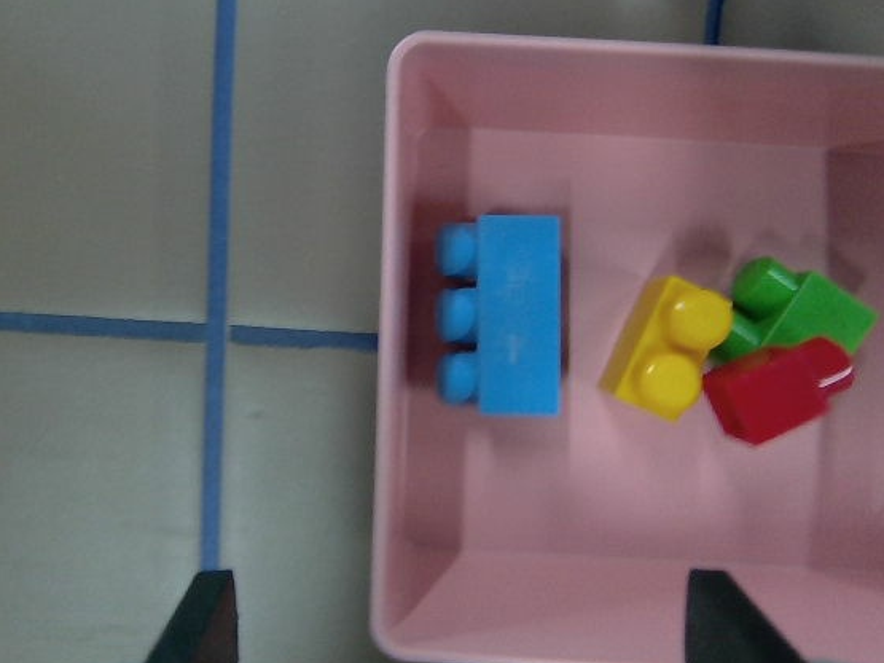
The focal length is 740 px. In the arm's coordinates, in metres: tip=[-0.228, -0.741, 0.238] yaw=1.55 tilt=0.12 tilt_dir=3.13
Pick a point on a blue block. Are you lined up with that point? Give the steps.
Blue block: at (508, 314)
Going straight down, the gripper lands at: (437, 432)
Gap right in the image ≈ 0.034 m
Gap up in the image ≈ 0.060 m
Image right, in the arm's axes = (cos(yaw), sin(yaw)) = (cos(1.55), sin(1.55)) = (0.021, 1.000)
Image up, in the arm's axes = (-sin(yaw), cos(yaw)) = (-1.000, 0.021)
Move = gap right × image right + gap up × image up = 0.034 × (0.021, 1.000) + 0.060 × (-1.000, 0.021) = (-0.059, 0.035) m
Goal = tip + move = (-0.228, -0.741) + (-0.059, 0.035) = (-0.287, -0.706) m
Length of the move = √((-0.059)² + 0.035²) = 0.069 m
Lined up (within 0.02 m)? 0.069 ≥ 0.02, so no
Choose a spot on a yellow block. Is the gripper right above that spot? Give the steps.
Yellow block: at (679, 321)
Going straight down, the gripper lands at: (437, 432)
Gap right in the image ≈ 0.108 m
Gap up in the image ≈ 0.055 m
Image right, in the arm's axes = (cos(yaw), sin(yaw)) = (cos(1.55), sin(1.55)) = (0.021, 1.000)
Image up, in the arm's axes = (-sin(yaw), cos(yaw)) = (-1.000, 0.021)
Move = gap right × image right + gap up × image up = 0.108 × (0.021, 1.000) + 0.055 × (-1.000, 0.021) = (-0.053, 0.109) m
Goal = tip + move = (-0.228, -0.741) + (-0.053, 0.109) = (-0.281, -0.632) m
Length of the move = √((-0.053)² + 0.109²) = 0.121 m
Lined up (within 0.02 m)? 0.121 ≥ 0.02, so no
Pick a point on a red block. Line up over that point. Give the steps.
Red block: at (763, 394)
Going straight down, the gripper lands at: (437, 432)
Gap right in the image ≈ 0.139 m
Gap up in the image ≈ 0.024 m
Image right, in the arm's axes = (cos(yaw), sin(yaw)) = (cos(1.55), sin(1.55)) = (0.021, 1.000)
Image up, in the arm's axes = (-sin(yaw), cos(yaw)) = (-1.000, 0.021)
Move = gap right × image right + gap up × image up = 0.139 × (0.021, 1.000) + 0.024 × (-1.000, 0.021) = (-0.021, 0.140) m
Goal = tip + move = (-0.228, -0.741) + (-0.021, 0.140) = (-0.249, -0.601) m
Length of the move = √((-0.021)² + 0.140²) = 0.142 m
Already lined up (within 0.02 m)? 0.142 ≥ 0.02, so no
